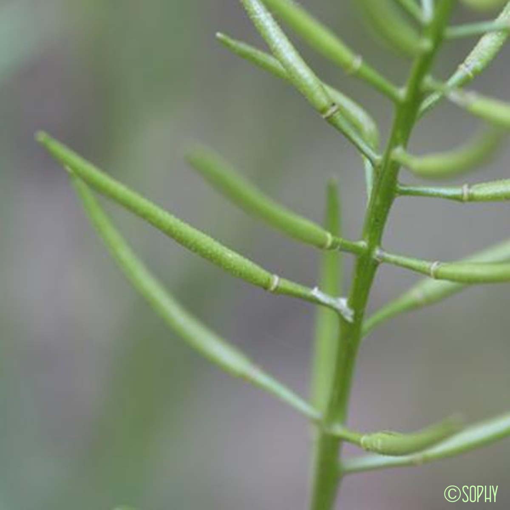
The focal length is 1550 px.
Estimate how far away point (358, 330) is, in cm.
9.9
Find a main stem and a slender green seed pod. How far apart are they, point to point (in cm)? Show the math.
Main stem: at (371, 264), depth ≈ 9.5 cm
Slender green seed pod: at (188, 232), depth ≈ 9.2 cm
Gap across the image ≈ 1.1 cm
Depth gap = 9.5 - 9.2 = 0.3 cm
Distance = sqrt(gap across the image^2 + depth gap^2) = sqrt(1.1^2 + 0.3^2) = 1.1 cm
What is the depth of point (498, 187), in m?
0.09
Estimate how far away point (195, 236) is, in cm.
9.2
